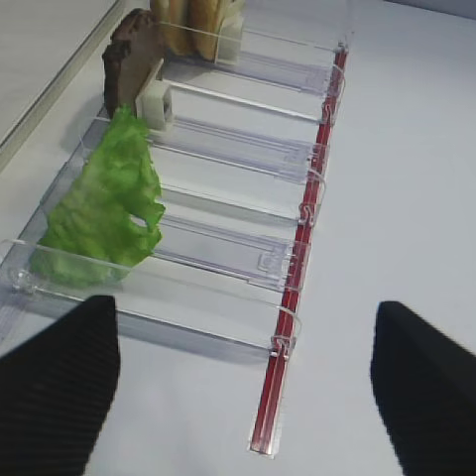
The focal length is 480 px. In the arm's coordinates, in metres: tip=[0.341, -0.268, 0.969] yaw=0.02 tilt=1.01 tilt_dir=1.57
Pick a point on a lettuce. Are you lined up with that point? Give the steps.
Lettuce: pixel (106, 203)
Where the gripper would land, going straight down: (237, 458)
Gap right in the picture ~ -0.080 m
Gap up in the picture ~ 0.123 m
Picture right, in the arm's axes = (cos(yaw), sin(yaw)) = (cos(0.02), sin(0.02)) = (1.000, 0.020)
Picture up, in the arm's axes = (-sin(yaw), cos(yaw)) = (-0.020, 1.000)
Move = gap right * picture right + gap up * picture up = -0.080 * (1.000, 0.020) + 0.123 * (-0.020, 1.000) = (-0.082, 0.121) m
Goal = tip + move = (0.341, -0.268) + (-0.082, 0.121) = (0.259, -0.147) m
Length of the move = sqrt((-0.082)**2 + 0.121**2) = 0.146 m
Lined up (within 0.02 m)? 0.146 >= 0.02, so no
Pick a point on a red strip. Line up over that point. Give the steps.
Red strip: pixel (290, 298)
Where the gripper would land, going straight down: (237, 458)
Gap right in the picture ~ 0.033 m
Gap up in the picture ~ 0.097 m
Picture right, in the arm's axes = (cos(yaw), sin(yaw)) = (cos(0.02), sin(0.02)) = (1.000, 0.020)
Picture up, in the arm's axes = (-sin(yaw), cos(yaw)) = (-0.020, 1.000)
Move = gap right * picture right + gap up * picture up = 0.033 * (1.000, 0.020) + 0.097 * (-0.020, 1.000) = (0.031, 0.098) m
Goal = tip + move = (0.341, -0.268) + (0.031, 0.098) = (0.372, -0.170) m
Length of the move = sqrt(0.031**2 + 0.098**2) = 0.103 m
Lined up before moving (within 0.02 m)? 0.103 >= 0.02, so no
